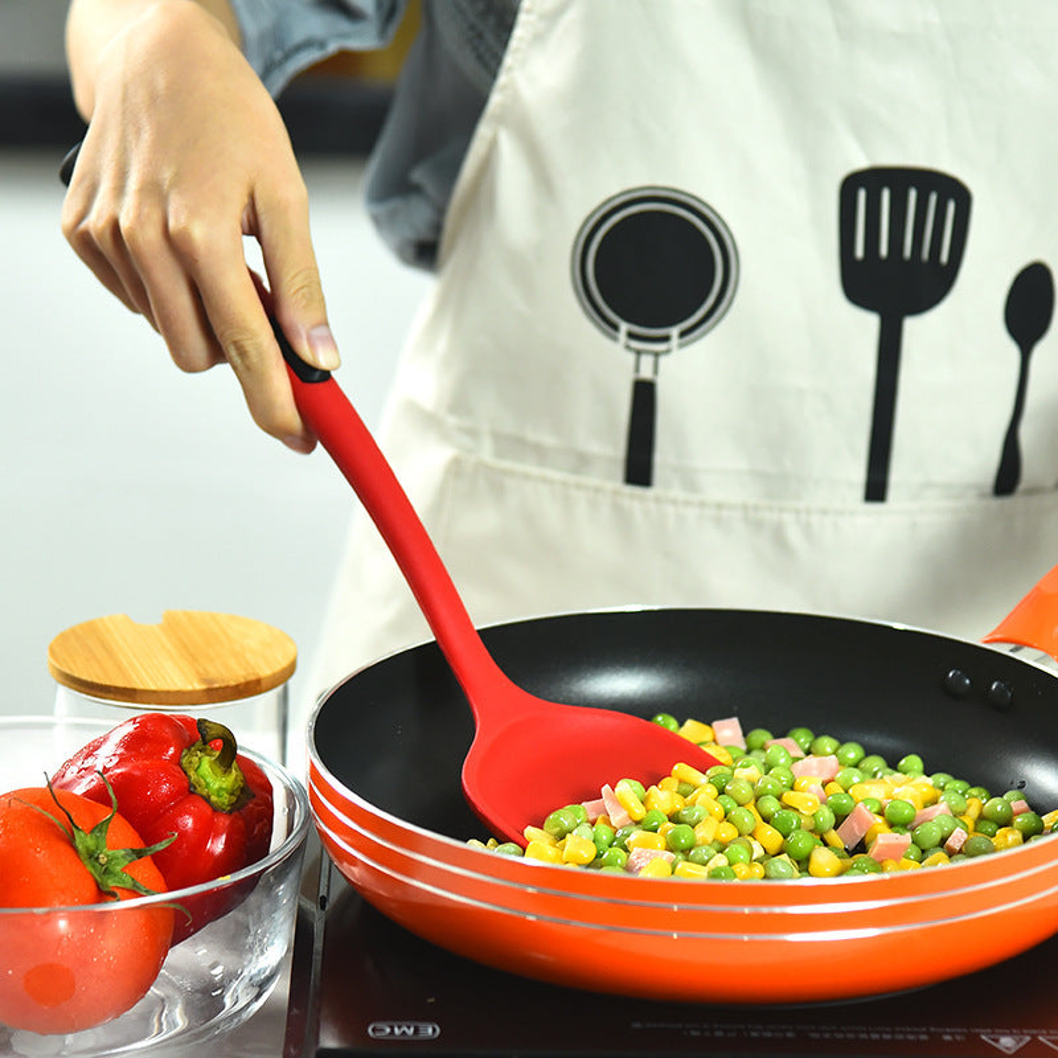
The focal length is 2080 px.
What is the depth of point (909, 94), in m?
0.962
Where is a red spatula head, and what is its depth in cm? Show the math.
Position in the image: (561, 758)
Opposite edges: (463, 771), (714, 758)
Size in the image = sqrt((714 - 463)^2 + (771 - 758)^2) = 251 px
Real size ≈ 9.6 cm
Distance from the camera = focal length * real size / size in the image = 2080 * 9.6 / 251 = 79.6 cm
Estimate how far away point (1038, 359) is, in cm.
99.0
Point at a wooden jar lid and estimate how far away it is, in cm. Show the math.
Position in the image: (172, 657)
Opposite edges: (48, 660), (296, 657)
Size in the image = sqrt((296 - 48)^2 + (660 - 657)^2) = 248 px
Real size ≈ 10.0 cm
Distance from the camera = focal length * real size / size in the image = 2080 * 10.0 / 248 = 83.9 cm
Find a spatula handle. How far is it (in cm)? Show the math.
Position in the image: (390, 519)
Opposite edges: (274, 325), (486, 698)
Size in the image = sqrt((486 - 274)^2 + (698 - 325)^2) = 429 px
Real size ≈ 16.5 cm
Distance from the camera = focal length * real size / size in the image = 2080 * 16.5 / 429 = 80.0 cm
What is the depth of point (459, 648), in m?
0.796
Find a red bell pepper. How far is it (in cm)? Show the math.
Position in the image: (181, 800)
Opposite edges: (113, 729), (242, 866)
Size in the image = sqrt((242 - 113)^2 + (866 - 729)^2) = 188 px
Real size ≈ 6.1 cm
Distance from the camera = focal length * real size / size in the image = 2080 * 6.1 / 188 = 67.5 cm
